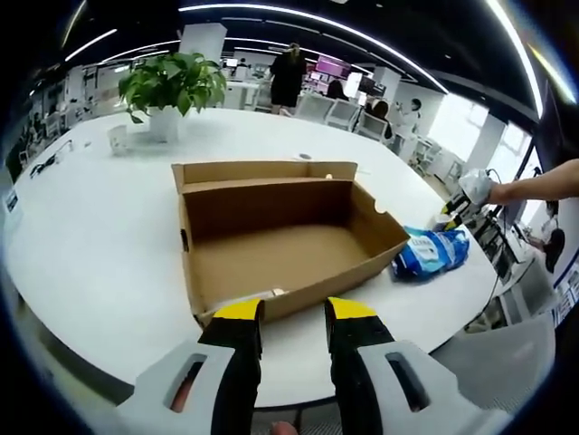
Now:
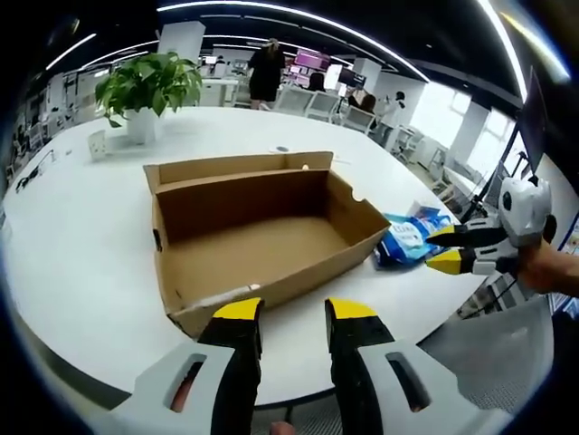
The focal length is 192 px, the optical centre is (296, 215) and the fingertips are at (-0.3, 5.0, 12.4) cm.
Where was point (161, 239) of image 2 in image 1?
[188, 240]
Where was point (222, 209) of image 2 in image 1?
[247, 214]
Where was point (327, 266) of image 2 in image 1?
[348, 276]
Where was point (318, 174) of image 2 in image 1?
[342, 184]
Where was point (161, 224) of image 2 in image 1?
[187, 224]
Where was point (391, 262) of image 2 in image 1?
[407, 274]
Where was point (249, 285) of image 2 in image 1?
[272, 289]
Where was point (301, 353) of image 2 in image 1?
[316, 359]
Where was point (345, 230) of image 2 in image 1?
[366, 241]
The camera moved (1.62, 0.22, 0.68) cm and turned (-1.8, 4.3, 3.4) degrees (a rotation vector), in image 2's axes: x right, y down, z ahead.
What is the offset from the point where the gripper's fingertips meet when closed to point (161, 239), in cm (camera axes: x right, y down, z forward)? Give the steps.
In image 1: (188, 240)
Lens distortion: too large to triangulate
Estimated depth ≈ 15.8 cm
Right of the camera ≈ -13.7 cm
Down from the camera ≈ 2.4 cm
From the fingertips = (right, down, depth) − fingertips = (-13.7, 2.4, 15.8) − (-0.3, 5.0, 12.4) = (-13.4, -2.6, 3.4) cm
If I closed now, would that point be between the fingertips? no
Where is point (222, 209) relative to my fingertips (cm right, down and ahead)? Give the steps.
In image 1: (247, 214)
Lens distortion: too large to triangulate
Estimated depth ≈ 26.4 cm
Right of the camera ≈ -10.9 cm
Down from the camera ≈ -0.9 cm
From the fingertips = (right, down, depth) − fingertips = (-10.9, -0.9, 26.4) − (-0.3, 5.0, 12.4) = (-10.6, -5.9, 14.0) cm
If I closed now, would that point be between the fingertips? no
